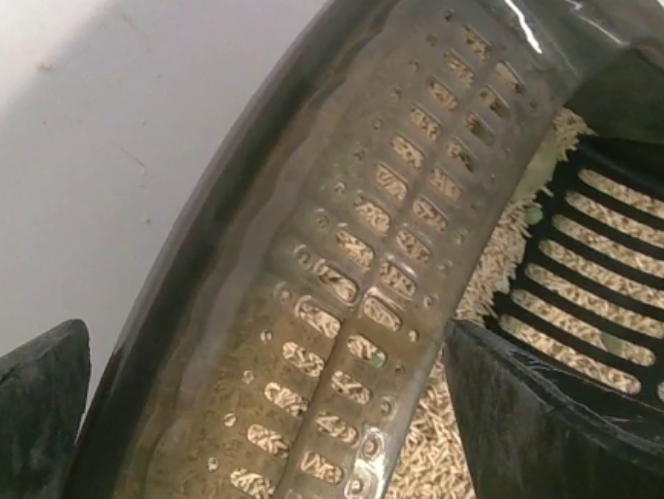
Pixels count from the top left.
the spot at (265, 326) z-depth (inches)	5
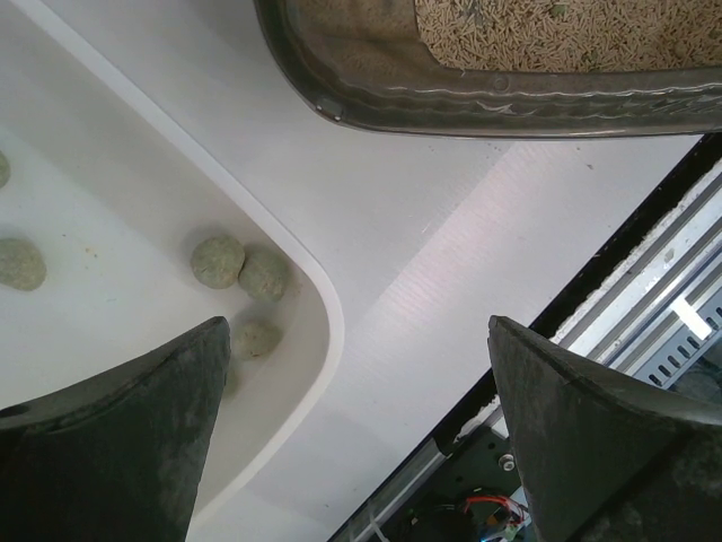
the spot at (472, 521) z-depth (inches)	15
